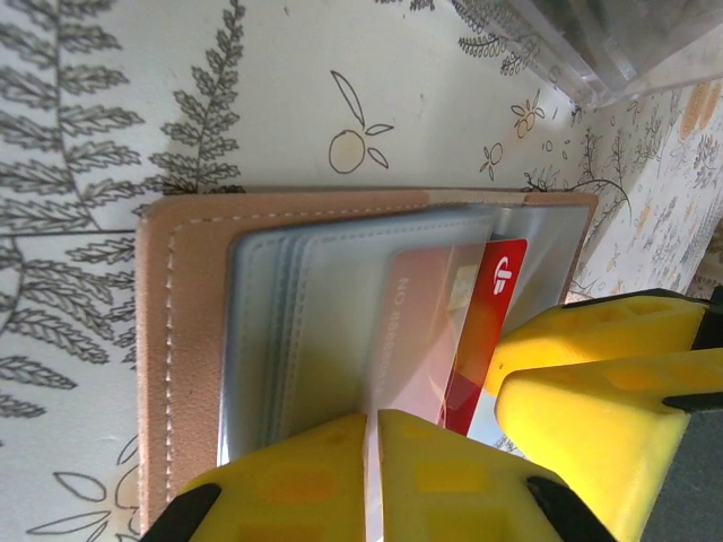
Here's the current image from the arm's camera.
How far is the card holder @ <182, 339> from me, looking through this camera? The card holder @ <182, 339> lies at roughly 6.4 centimetres from the camera.
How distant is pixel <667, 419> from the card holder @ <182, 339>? The vector from the card holder @ <182, 339> to pixel <667, 419> has a length of 9.0 centimetres.
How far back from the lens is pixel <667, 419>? In camera coordinates, pixel <667, 419> has a depth of 8.5 centimetres.
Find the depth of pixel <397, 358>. Along the camera's viewing axis, pixel <397, 358> is 9.6 centimetres out.
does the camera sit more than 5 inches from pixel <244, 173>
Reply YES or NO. NO
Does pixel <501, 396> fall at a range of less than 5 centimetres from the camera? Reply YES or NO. NO
